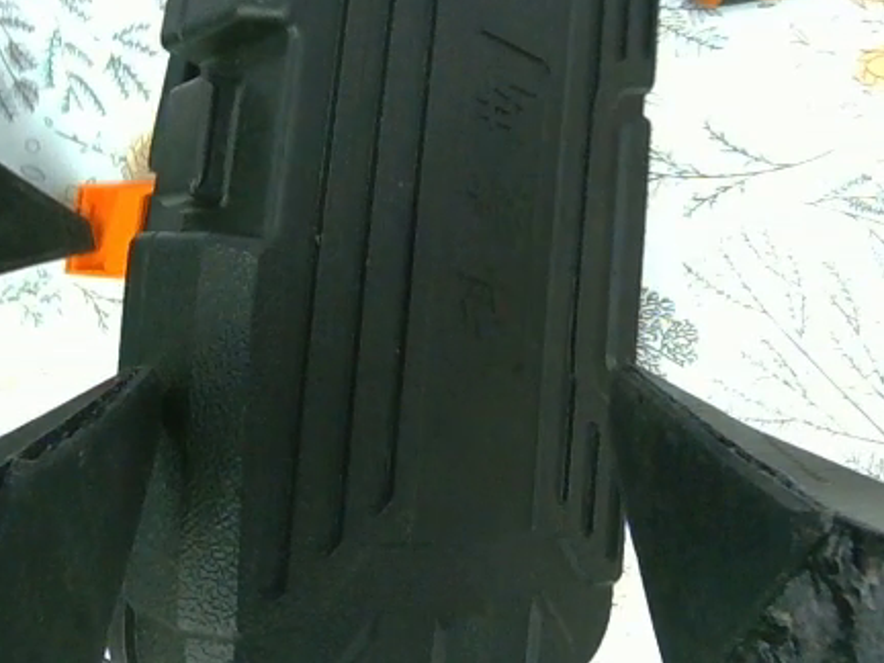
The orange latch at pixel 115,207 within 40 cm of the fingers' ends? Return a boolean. true
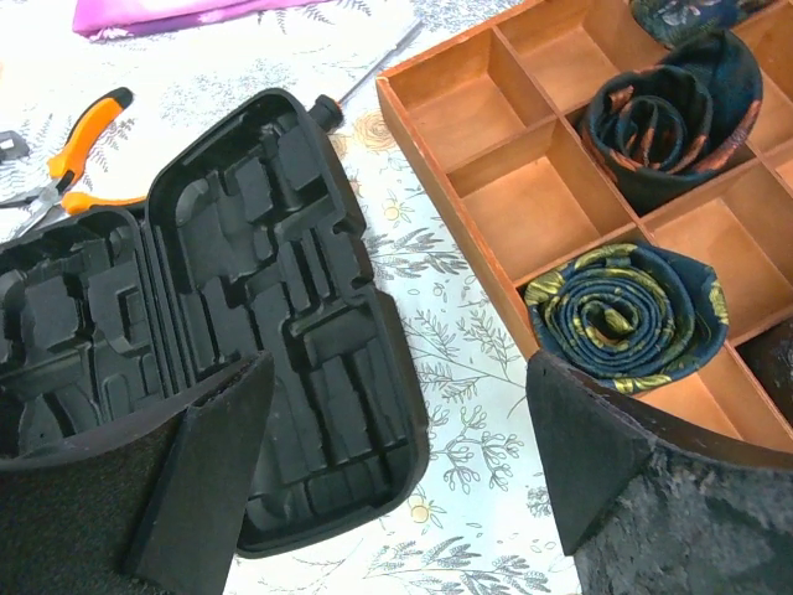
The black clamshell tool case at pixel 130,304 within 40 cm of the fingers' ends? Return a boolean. true
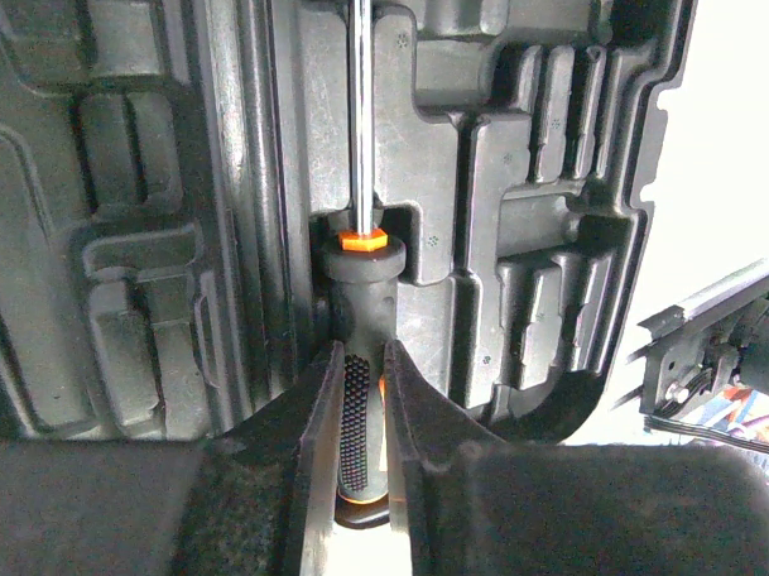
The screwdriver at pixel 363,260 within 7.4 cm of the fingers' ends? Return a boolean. true
